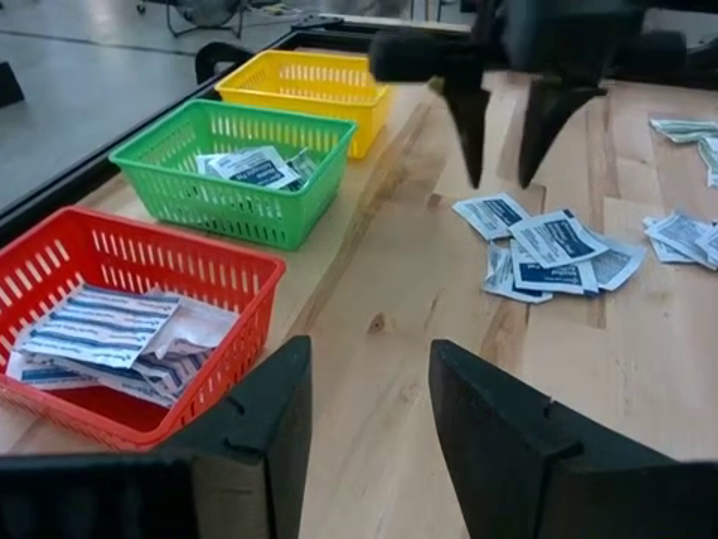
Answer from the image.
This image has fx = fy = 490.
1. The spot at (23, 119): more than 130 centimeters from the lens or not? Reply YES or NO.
YES.
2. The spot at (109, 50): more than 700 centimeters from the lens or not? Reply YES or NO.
NO.
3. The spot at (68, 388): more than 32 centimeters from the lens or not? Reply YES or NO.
NO.
